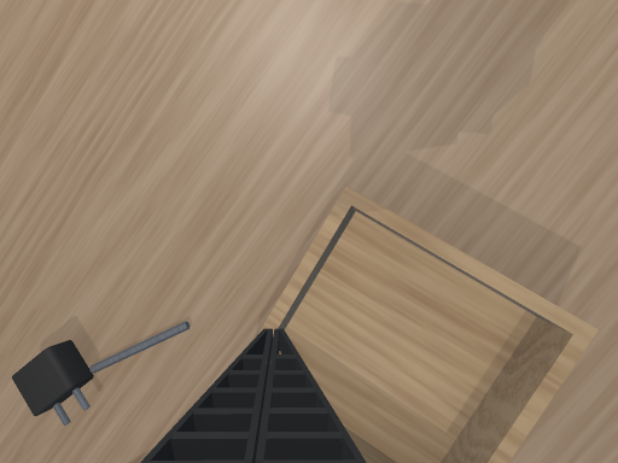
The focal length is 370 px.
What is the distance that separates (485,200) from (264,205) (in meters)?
0.136

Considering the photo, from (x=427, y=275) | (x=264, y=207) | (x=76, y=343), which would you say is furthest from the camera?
(x=76, y=343)

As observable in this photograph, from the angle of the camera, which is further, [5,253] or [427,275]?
[5,253]

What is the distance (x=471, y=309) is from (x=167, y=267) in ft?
0.649

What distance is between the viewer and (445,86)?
0.225m

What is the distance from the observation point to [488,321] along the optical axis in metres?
0.215

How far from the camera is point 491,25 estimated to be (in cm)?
22.1

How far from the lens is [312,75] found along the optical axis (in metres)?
0.240

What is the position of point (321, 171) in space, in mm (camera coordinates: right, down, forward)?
(8, -38, 238)

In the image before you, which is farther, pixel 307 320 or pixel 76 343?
pixel 76 343

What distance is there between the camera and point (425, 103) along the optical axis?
22.7cm

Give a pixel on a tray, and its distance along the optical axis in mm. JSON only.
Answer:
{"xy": [423, 340], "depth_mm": 222}

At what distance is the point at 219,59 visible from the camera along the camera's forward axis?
9.94 inches

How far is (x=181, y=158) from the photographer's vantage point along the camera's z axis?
0.256 metres

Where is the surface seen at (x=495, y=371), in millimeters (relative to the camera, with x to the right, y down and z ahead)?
(108, 81, 214)

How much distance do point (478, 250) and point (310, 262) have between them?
0.103 metres

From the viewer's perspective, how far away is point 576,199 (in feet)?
0.693

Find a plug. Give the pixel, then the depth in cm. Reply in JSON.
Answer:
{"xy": [53, 380], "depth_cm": 24.4}

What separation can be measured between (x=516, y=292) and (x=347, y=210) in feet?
0.294
